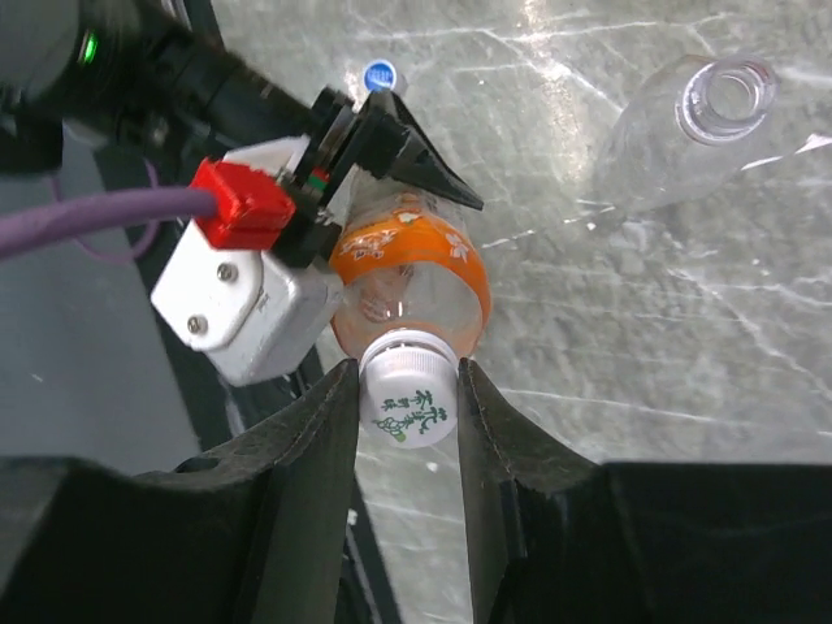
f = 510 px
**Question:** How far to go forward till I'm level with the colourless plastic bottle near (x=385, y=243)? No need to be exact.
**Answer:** For the fingertips to be even with the colourless plastic bottle near (x=385, y=243), the arm must advance 6 cm.

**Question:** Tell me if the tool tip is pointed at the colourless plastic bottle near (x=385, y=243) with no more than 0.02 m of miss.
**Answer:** yes

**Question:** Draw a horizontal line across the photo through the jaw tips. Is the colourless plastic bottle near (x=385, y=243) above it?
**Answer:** Yes.

